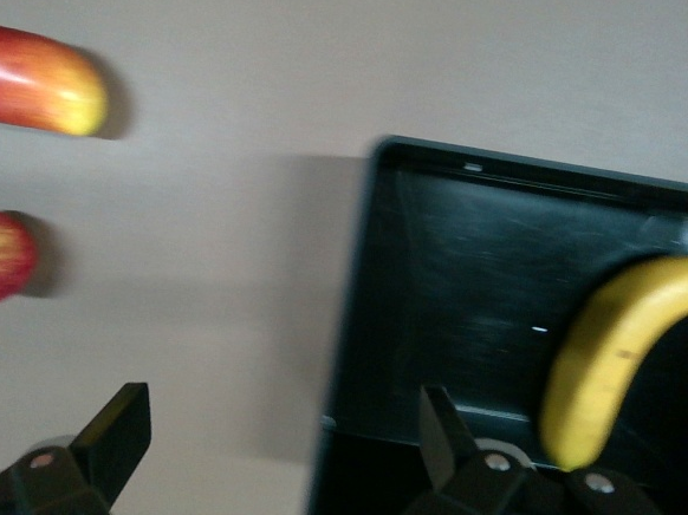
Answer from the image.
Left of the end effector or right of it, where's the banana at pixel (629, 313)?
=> right
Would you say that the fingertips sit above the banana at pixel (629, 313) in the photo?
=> no
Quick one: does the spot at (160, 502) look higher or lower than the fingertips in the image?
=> lower
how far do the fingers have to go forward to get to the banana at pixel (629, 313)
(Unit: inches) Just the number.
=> 5.6
